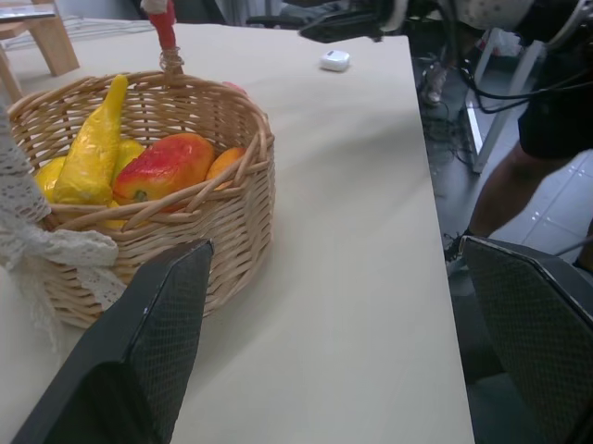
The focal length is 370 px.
Give me the range from the camera to the white earbud case @ (335, 59). [centimeters] Round it.
=> About 61 cm.
Could you work out the distance between the white earbud case @ (335, 59) and the spot at pixel (198, 255) in centimeters? Round it.
=> roughly 60 cm
Identify whichever of the spot at pixel (247, 213) and the spot at pixel (56, 165) lies farther from the camera.
=> The spot at pixel (56, 165) is the more distant one.
Estimate the real-world distance between the spot at pixel (390, 203) and the spot at pixel (56, 165). [centimeters] Round it.
=> Just about 28 cm.
what is distance of the spot at pixel (198, 255) to the camera
[centimeters] Round it.
=> Roughly 9 cm.
